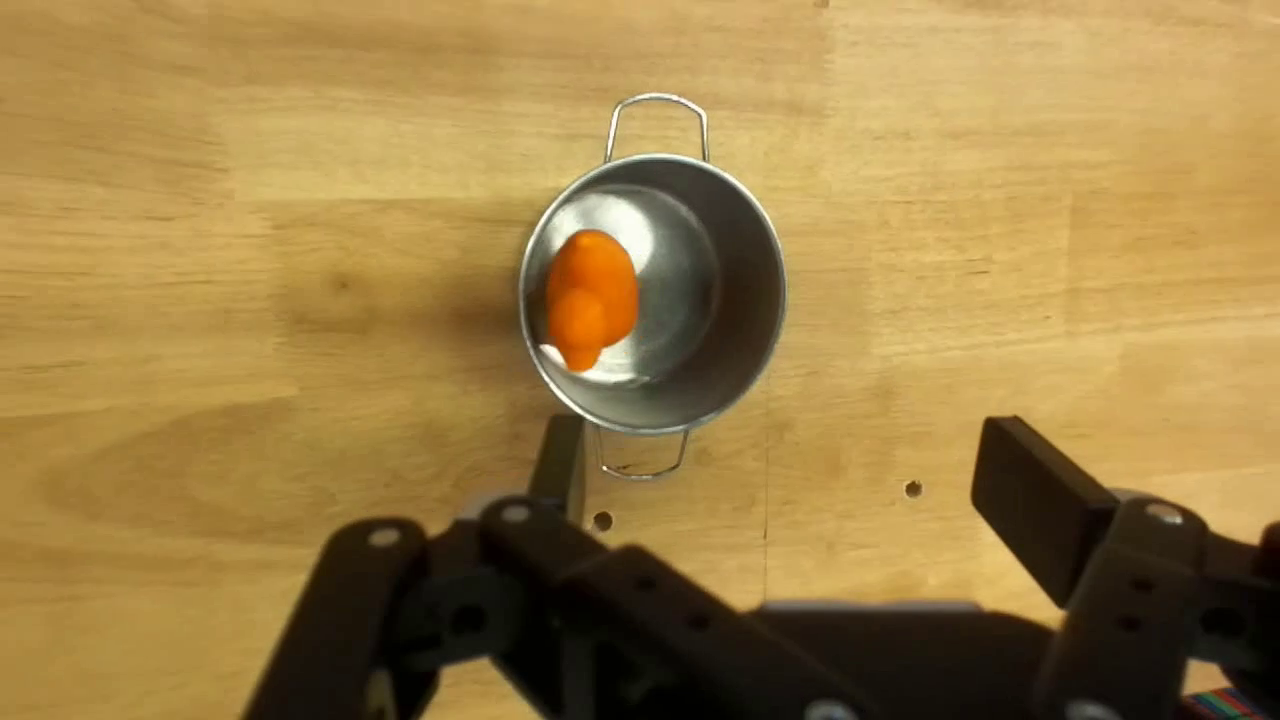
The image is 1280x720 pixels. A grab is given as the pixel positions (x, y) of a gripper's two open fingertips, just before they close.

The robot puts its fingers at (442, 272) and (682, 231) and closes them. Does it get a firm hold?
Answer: Yes

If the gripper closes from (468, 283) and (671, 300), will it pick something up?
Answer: Yes

